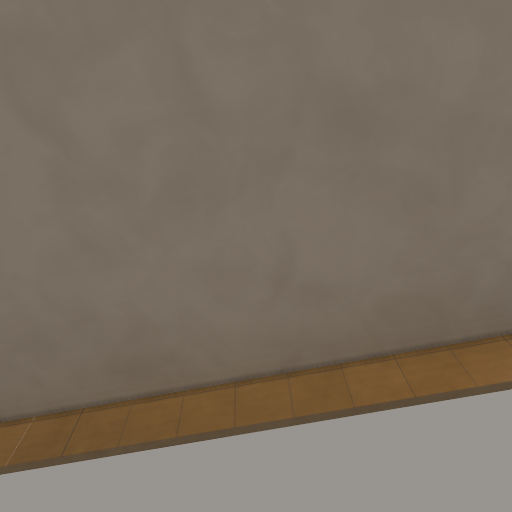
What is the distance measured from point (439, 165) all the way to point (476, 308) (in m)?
0.84

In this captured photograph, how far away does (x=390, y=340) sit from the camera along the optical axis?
7.630 feet

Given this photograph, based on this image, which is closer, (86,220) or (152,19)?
(152,19)

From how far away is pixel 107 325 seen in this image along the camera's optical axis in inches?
87.92

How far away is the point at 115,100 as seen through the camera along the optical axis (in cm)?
178.9

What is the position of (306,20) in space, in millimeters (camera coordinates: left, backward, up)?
(-202, -1690, 943)

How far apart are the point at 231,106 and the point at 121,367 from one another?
1.51 m

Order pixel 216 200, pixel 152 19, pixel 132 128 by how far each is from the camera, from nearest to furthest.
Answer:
pixel 152 19 → pixel 132 128 → pixel 216 200

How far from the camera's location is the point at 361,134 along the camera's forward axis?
6.154ft

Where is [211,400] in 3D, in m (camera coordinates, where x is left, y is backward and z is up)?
(0.243, -2.307, -0.790)

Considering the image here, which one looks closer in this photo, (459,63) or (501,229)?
(459,63)

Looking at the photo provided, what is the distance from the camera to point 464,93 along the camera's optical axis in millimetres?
1819

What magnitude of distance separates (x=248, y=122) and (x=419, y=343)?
150.6cm

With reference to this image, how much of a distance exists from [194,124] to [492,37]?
1.29 meters

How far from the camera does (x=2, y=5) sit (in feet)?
5.38

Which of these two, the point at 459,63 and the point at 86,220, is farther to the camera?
the point at 86,220

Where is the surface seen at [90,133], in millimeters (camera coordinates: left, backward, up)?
(721, -1840, 534)

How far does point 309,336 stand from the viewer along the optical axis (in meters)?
2.30

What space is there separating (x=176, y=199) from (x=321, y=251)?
0.75 metres

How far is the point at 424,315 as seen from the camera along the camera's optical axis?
2267 millimetres

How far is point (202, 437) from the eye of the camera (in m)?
2.12

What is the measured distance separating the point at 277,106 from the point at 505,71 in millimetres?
975

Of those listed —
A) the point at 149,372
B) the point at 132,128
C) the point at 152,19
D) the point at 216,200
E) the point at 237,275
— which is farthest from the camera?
the point at 149,372
